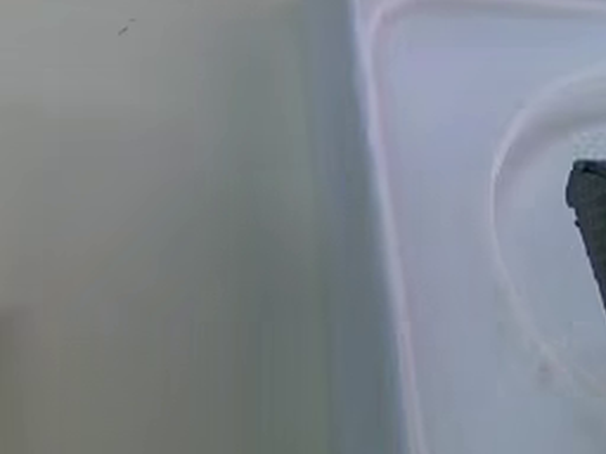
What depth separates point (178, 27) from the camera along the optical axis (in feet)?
0.491

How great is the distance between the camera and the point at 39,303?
123 mm

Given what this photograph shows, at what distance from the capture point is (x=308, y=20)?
0.153 m

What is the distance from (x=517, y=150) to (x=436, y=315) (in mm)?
31

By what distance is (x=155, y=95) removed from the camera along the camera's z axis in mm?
143

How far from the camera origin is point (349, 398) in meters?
0.129

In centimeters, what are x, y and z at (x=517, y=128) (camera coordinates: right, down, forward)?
(3.3, -1.6, 15.2)

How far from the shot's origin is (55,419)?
4.63 inches

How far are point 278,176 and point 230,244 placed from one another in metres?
0.014

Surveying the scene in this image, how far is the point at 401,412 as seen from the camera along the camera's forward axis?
0.123 m

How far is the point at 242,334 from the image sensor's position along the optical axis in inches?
5.15

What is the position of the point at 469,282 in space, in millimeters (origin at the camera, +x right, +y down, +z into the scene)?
(24, 8, 140)

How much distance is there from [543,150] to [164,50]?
0.061 m

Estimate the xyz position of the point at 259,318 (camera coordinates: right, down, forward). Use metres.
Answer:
(-0.006, 0.012, 0.132)

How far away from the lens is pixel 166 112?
5.60 inches

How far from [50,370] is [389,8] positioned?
7.9cm

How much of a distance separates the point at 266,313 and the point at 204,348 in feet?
0.034
